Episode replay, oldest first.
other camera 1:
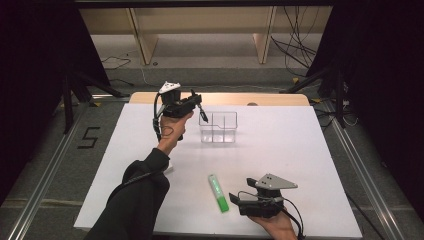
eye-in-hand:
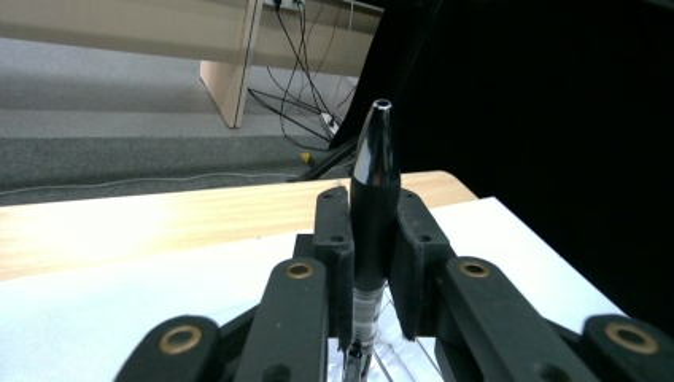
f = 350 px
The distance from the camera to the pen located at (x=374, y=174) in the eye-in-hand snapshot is 0.08 m.
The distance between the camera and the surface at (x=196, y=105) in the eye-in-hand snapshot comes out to 1.78 m.
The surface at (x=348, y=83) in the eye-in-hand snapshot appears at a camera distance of 2.04 m.
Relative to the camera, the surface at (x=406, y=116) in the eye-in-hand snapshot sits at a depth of 1.36 m.
